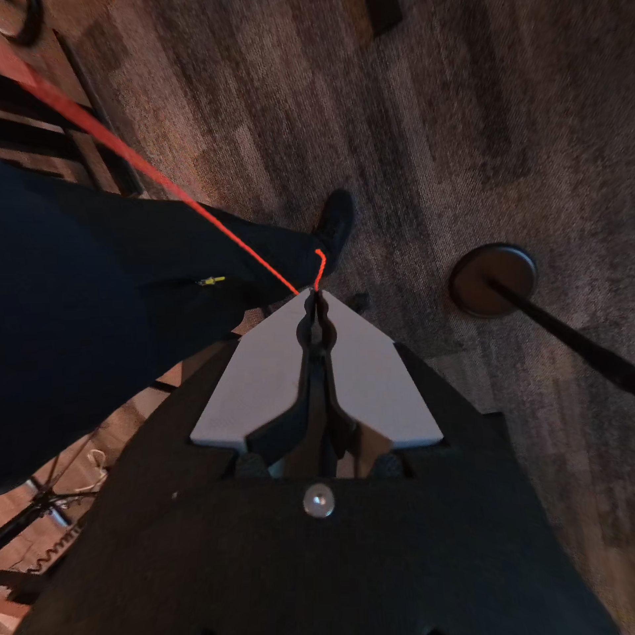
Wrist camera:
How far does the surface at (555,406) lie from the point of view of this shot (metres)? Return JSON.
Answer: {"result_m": 0.957}
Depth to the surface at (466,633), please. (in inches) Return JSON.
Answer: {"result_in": 1.4}
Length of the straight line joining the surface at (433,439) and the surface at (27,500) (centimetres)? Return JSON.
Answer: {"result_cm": 309.3}
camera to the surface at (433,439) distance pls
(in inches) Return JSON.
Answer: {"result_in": 2.5}
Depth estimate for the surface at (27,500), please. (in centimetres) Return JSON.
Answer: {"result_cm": 191.9}
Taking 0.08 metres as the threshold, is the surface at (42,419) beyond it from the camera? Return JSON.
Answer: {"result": true}
